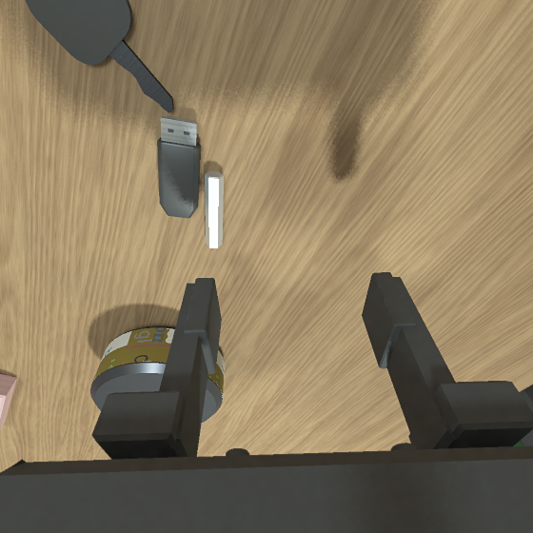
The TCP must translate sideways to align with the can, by 80 mm left.
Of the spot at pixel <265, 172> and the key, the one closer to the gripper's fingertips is the spot at pixel <265, 172>.
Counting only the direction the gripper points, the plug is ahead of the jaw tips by 44 mm.
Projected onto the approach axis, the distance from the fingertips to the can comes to 18 mm.
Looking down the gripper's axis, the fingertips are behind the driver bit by 45 mm.
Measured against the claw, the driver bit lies left.
